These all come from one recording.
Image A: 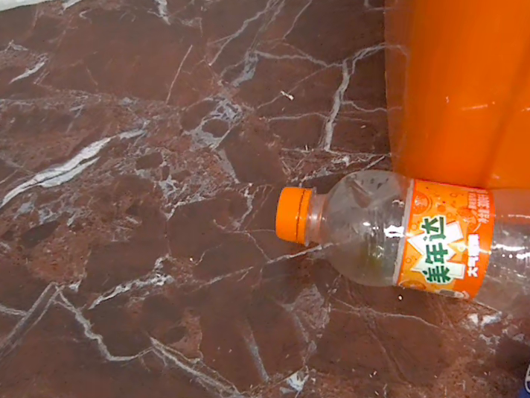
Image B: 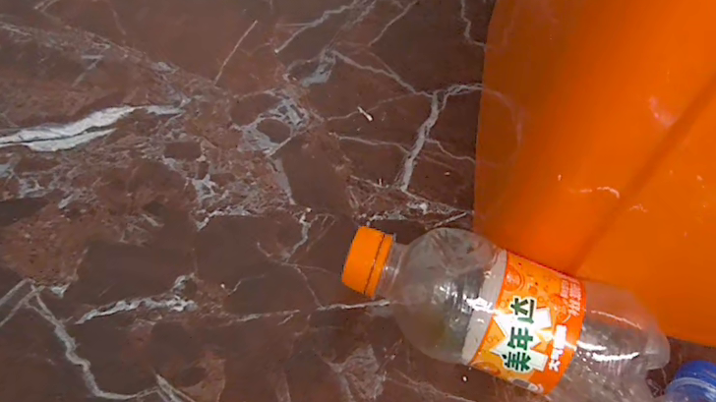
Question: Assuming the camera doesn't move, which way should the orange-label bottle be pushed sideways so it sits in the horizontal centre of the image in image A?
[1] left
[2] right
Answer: 1

